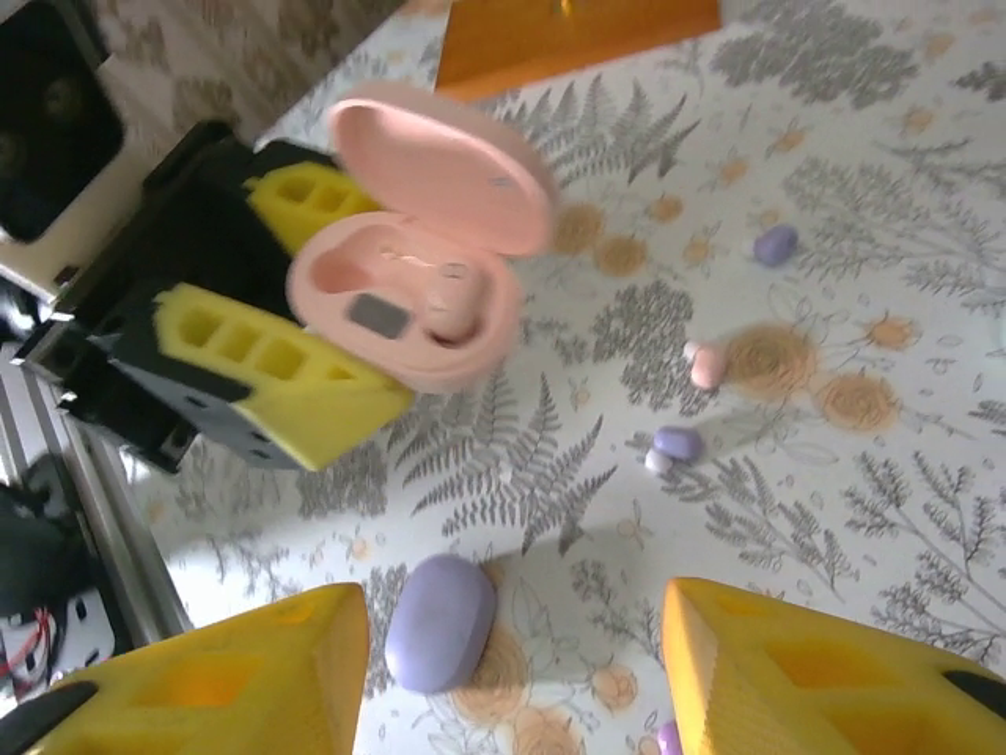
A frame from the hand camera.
> depth from camera for the purple case at (442, 620)
Use cm. Format: JSON
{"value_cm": 26.6}
> How wide do my fingers need to spread to hold the pink earbud at (456, 290)? Use cm. Format: JSON
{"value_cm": 1.3}
> how big is the pink earbud at (456, 290) lengthwise
Use cm. Format: JSON
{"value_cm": 1.8}
